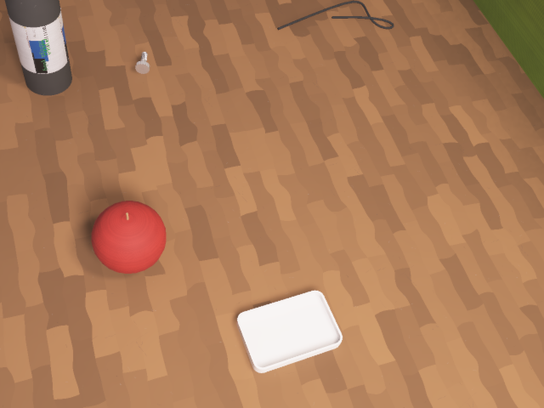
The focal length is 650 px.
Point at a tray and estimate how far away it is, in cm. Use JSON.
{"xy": [288, 331], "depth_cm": 70.9}
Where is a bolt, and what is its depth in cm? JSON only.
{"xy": [143, 65], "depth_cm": 88.2}
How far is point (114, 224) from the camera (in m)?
0.675
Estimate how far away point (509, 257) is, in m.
0.806
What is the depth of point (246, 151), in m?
0.844
